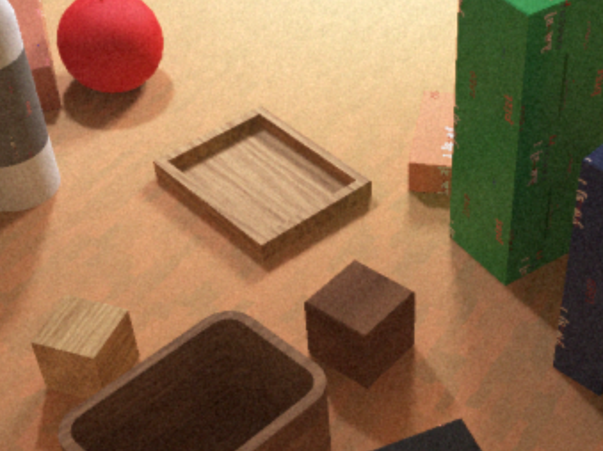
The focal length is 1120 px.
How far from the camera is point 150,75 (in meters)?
0.92

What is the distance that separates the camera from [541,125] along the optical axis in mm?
667

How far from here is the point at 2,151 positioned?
79.8 centimetres

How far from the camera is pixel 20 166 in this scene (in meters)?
0.81

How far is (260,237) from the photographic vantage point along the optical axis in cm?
77.4

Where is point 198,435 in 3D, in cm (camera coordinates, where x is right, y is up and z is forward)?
(-6.0, -12.3, 65.7)

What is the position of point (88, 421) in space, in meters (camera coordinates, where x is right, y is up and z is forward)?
(-0.108, -0.101, 0.581)

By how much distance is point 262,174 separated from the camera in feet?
2.77

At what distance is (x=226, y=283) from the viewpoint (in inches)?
30.03

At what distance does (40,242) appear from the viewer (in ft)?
2.64

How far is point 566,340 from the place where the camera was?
0.66 meters
